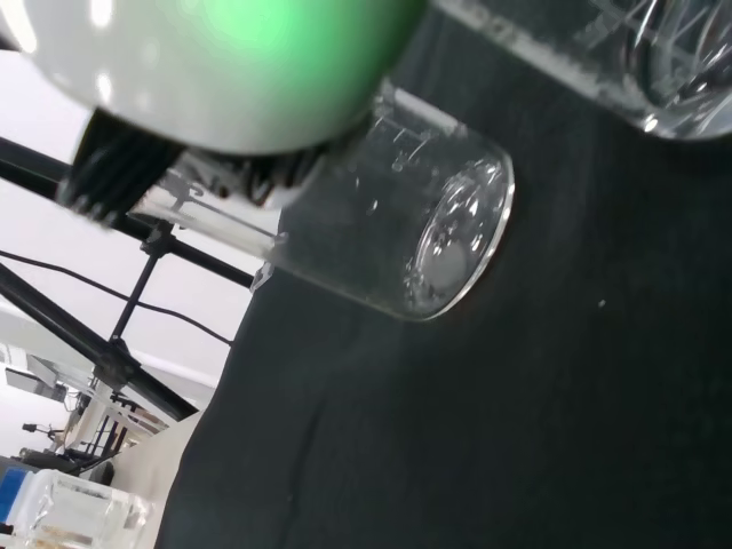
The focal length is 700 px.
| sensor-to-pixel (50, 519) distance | 0.538 m |
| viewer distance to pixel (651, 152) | 0.148 m |
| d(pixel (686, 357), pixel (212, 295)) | 1.838 m |
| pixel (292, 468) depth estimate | 0.272 m |
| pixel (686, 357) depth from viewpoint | 0.117 m |
